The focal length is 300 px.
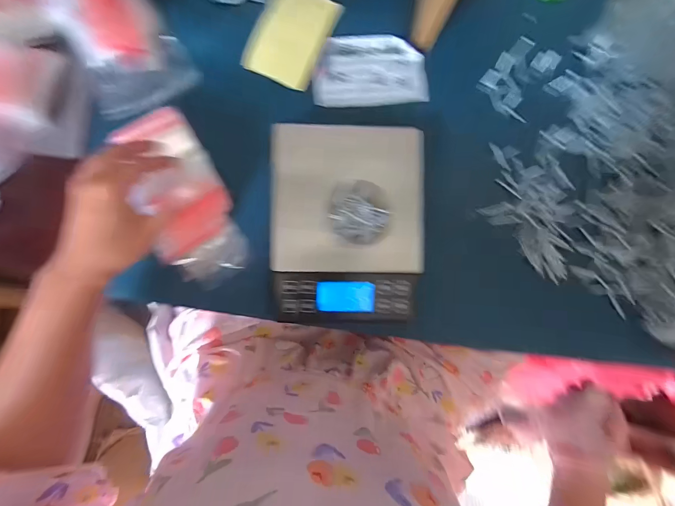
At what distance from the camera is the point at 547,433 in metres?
0.411

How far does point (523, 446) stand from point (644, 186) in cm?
59.2

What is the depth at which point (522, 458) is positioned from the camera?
0.638 m

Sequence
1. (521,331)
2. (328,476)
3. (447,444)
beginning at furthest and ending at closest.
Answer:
(521,331), (447,444), (328,476)

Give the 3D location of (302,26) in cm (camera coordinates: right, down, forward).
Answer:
(-4.0, -26.0, 34.2)

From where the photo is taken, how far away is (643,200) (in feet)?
1.157

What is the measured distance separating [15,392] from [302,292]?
0.244m

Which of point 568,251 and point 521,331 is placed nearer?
point 568,251

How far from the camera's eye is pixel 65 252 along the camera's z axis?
0.249 m

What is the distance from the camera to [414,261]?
0.326 m

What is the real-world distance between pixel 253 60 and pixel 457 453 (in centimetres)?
54.9

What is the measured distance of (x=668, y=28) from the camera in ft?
1.055

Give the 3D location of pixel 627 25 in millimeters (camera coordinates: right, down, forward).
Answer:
(339, -266, 349)

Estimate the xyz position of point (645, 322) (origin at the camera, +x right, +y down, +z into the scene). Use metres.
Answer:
(0.364, 0.082, 0.352)

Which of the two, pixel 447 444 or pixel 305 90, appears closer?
pixel 305 90

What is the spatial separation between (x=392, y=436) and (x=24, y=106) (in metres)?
0.525

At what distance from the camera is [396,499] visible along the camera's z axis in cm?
21.2

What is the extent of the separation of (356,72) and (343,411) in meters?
0.381

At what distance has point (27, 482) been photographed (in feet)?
0.755

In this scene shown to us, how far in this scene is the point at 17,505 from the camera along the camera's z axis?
21.8cm

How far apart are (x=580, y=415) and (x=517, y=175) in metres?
0.317

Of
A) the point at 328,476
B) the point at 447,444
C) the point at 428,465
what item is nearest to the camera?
the point at 328,476

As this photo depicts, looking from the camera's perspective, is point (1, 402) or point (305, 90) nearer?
point (1, 402)
